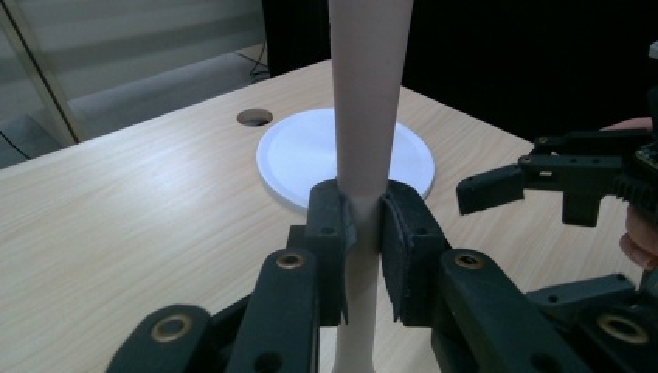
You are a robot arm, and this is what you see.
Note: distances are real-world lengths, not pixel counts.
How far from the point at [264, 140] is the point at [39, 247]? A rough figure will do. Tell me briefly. Estimated: 24cm.
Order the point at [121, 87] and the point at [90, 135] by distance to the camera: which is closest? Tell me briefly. the point at [90, 135]
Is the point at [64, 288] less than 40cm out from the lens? yes
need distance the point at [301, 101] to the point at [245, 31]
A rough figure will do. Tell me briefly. Just about 140cm.
